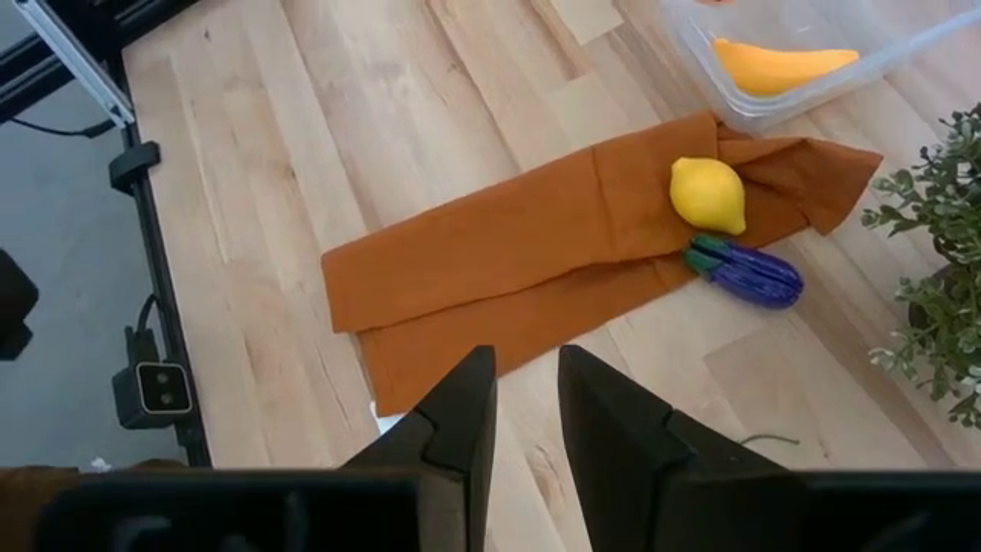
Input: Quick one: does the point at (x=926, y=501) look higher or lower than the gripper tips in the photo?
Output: The point at (x=926, y=501) is lower in the photo.
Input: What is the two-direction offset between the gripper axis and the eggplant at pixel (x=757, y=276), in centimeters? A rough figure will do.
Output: The in-plane displacement from the gripper axis to the eggplant at pixel (x=757, y=276) amounts to 16 cm to the right and 5 cm down.
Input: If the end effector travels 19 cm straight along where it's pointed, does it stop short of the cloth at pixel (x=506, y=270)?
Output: Yes.
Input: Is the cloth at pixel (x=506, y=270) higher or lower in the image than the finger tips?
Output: The cloth at pixel (x=506, y=270) is higher in the image.
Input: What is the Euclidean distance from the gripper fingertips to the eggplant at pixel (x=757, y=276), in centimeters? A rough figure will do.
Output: The fingertips are 27 cm from the eggplant at pixel (x=757, y=276).
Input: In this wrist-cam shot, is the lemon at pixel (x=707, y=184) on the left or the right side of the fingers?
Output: My answer: right.
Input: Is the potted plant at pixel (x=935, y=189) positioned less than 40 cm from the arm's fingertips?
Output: Yes.
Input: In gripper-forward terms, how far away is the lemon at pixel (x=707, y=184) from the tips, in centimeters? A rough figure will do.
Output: I'd say 23 cm.
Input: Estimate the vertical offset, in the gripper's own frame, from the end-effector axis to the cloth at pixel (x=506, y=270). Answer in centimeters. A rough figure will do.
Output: For the arm to point straight at the cloth at pixel (x=506, y=270), its up/down shift in the gripper frame is 7 cm down.
